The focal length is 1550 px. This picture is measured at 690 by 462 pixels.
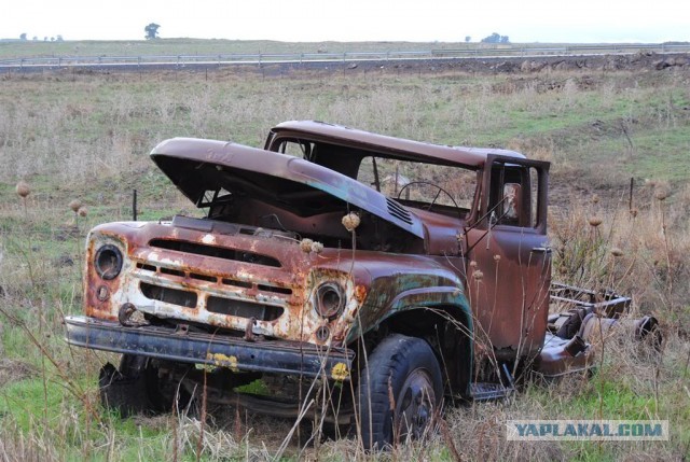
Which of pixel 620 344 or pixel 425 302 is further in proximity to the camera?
pixel 620 344

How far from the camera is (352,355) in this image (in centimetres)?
709

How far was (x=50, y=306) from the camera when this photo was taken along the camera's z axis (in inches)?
503

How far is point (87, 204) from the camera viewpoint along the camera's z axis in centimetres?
2169

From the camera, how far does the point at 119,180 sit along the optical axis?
77.7 ft

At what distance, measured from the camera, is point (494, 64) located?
70145mm

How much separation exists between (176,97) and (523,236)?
33930mm

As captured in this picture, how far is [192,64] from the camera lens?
256 feet

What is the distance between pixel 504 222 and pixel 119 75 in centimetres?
5186

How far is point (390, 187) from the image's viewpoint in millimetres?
15684

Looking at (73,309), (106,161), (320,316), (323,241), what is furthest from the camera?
(106,161)

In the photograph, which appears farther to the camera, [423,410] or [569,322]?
[569,322]

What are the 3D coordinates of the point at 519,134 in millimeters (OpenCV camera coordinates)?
(3635, -2026, 32463)

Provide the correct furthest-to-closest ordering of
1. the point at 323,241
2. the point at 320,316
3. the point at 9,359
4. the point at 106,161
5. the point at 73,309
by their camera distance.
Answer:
the point at 106,161 > the point at 73,309 > the point at 9,359 > the point at 323,241 > the point at 320,316

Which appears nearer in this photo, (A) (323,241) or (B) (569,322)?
(A) (323,241)

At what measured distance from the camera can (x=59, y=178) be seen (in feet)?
80.7

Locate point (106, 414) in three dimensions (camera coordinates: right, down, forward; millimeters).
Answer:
(-1328, 1019, 8644)

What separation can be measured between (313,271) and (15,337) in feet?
15.3

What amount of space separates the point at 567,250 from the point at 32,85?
37.8 metres

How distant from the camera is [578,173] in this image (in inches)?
1070

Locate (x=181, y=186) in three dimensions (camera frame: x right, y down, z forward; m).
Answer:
(-0.96, -0.26, 9.12)

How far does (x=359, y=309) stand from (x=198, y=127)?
964 inches

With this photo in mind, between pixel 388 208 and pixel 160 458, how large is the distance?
1826 mm
